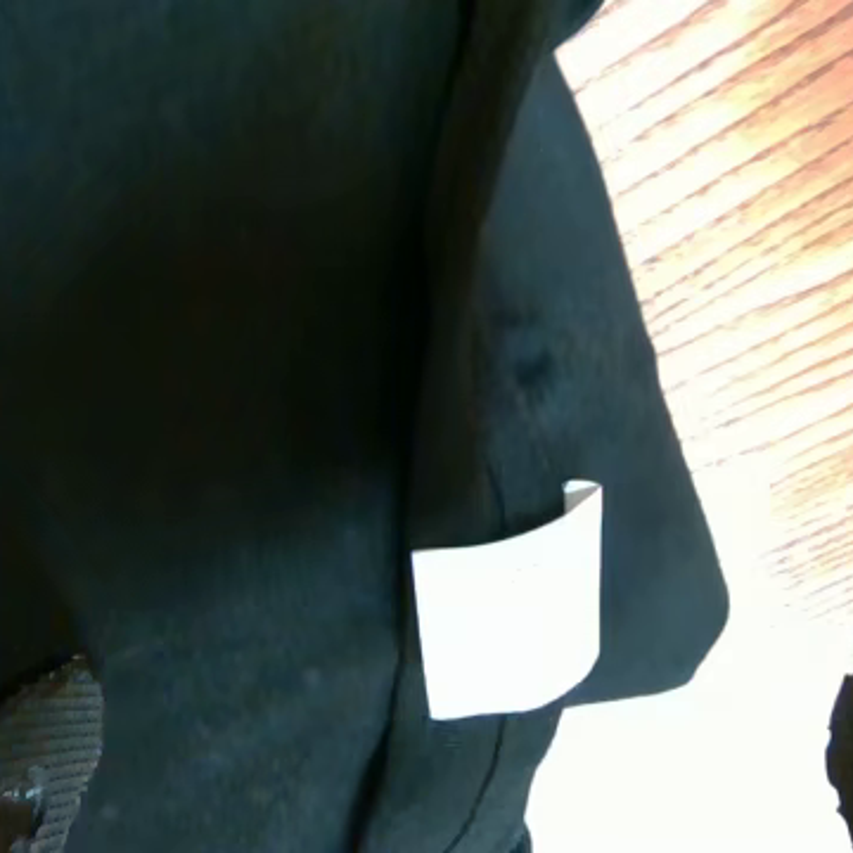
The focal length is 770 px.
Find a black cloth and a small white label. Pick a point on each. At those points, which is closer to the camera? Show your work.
Black cloth: pixel (178, 342), depth ≈ 16.3 cm
Small white label: pixel (505, 593), depth ≈ 19.0 cm
Comparison: 16.3 < 19.0
Closer to the camera: black cloth
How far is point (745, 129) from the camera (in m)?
0.18
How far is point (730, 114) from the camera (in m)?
0.17
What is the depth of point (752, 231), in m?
0.18
